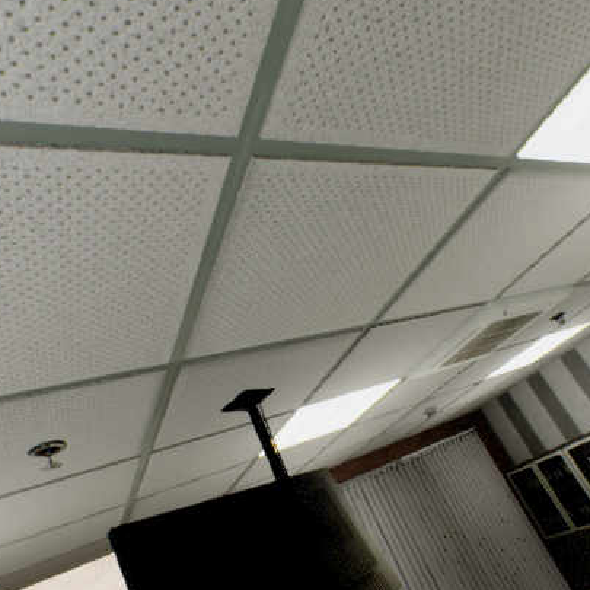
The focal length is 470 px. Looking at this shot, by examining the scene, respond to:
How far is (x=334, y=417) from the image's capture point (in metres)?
3.71

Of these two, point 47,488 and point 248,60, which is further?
point 47,488

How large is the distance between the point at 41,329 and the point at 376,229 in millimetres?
1081

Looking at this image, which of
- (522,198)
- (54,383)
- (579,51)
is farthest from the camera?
(522,198)

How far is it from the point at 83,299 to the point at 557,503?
7055 mm

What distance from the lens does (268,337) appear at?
77.7 inches

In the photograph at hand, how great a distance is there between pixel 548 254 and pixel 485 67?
169 cm

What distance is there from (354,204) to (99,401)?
4.01 ft

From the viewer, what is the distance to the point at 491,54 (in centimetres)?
120

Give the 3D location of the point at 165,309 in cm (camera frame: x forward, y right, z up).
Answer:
(150, -41, -6)

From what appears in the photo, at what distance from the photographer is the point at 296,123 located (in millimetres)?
1120

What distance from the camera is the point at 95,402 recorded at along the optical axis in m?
1.81

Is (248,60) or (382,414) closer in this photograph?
(248,60)

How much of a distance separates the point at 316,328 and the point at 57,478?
1538 mm

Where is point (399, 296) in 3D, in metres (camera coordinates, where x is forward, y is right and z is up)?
(2.20, 0.50, -0.02)

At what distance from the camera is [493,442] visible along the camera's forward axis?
747 centimetres

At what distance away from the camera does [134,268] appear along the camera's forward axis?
129 cm

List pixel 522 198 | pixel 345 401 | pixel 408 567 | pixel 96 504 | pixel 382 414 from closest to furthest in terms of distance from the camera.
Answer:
pixel 522 198 → pixel 96 504 → pixel 345 401 → pixel 382 414 → pixel 408 567

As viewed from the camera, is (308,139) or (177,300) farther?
(177,300)

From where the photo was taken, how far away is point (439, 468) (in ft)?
21.8

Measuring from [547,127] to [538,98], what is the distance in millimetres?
181

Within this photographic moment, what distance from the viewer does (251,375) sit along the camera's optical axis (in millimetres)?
2234

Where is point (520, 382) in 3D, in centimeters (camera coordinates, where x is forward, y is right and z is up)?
(706, 356, -140)
